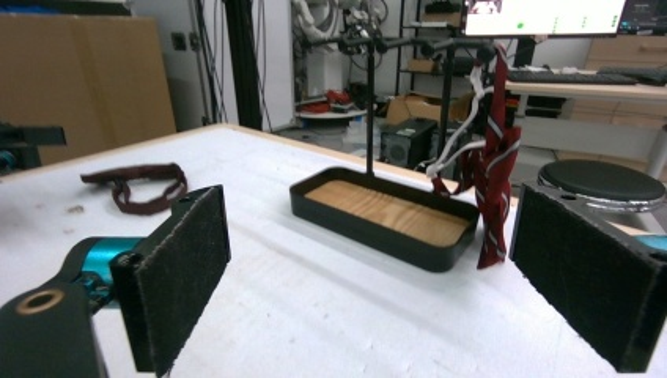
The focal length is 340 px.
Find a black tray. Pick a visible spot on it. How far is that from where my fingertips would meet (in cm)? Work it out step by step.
Where the fingertips would meet: pixel (360, 208), depth ~ 11.2 cm
Black tray: pixel (430, 255), depth ~ 30.3 cm
Forward = object depth - fingertip depth = 30.3 - 11.2 = 19.1 cm
Right of the fingertips ~ 7.7 cm
Down from the fingertips ~ 5.3 cm
Distance = sqrt(forward**2 + right**2 + down**2) = sqrt(19.1**2 + 7.7**2 + 5.3**2) = 21.3 cm
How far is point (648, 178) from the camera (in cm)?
102.6
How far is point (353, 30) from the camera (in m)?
2.955
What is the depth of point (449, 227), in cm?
36.0
